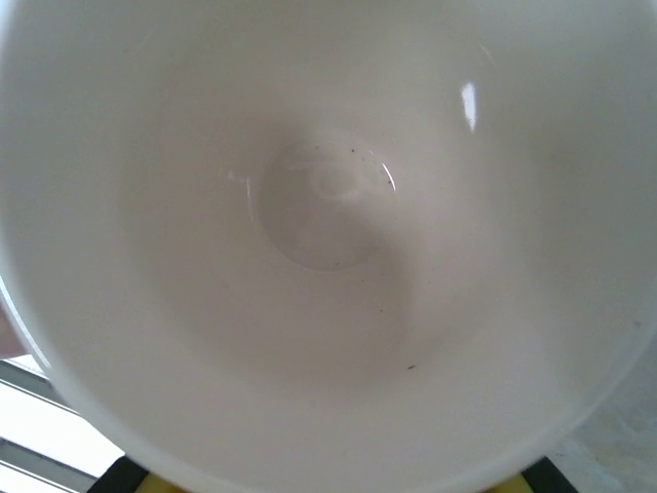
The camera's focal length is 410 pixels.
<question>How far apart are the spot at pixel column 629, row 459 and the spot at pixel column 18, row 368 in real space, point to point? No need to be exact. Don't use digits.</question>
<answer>twenty-six centimetres</answer>
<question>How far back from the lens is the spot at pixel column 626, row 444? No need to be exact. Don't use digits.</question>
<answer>seventeen centimetres</answer>
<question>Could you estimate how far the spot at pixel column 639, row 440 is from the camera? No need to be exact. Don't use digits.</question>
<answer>seventeen centimetres</answer>
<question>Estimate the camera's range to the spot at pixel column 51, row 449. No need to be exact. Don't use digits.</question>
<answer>sixteen centimetres</answer>
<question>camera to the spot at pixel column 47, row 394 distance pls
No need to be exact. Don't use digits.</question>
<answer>sixteen centimetres</answer>
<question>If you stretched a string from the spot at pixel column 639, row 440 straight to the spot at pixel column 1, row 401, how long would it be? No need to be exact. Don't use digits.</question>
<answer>twenty-seven centimetres</answer>
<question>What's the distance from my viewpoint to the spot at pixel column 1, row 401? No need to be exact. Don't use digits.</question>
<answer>sixteen centimetres</answer>
